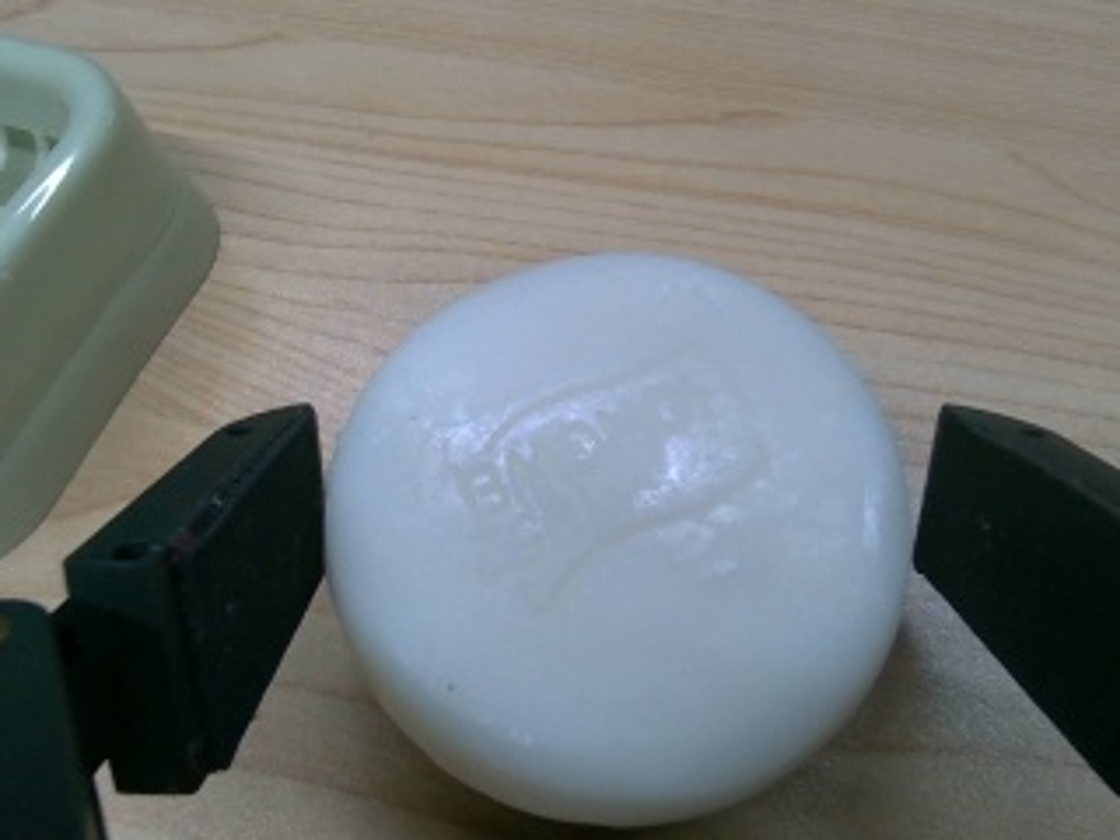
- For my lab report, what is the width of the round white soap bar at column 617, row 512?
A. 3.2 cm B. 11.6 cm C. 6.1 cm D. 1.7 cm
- C
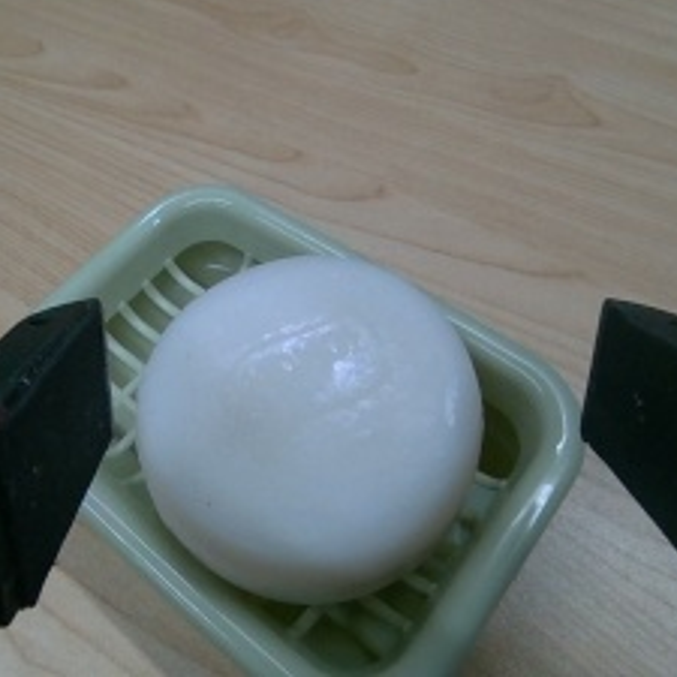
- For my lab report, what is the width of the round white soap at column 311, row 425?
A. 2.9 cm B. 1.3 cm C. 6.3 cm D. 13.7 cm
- C
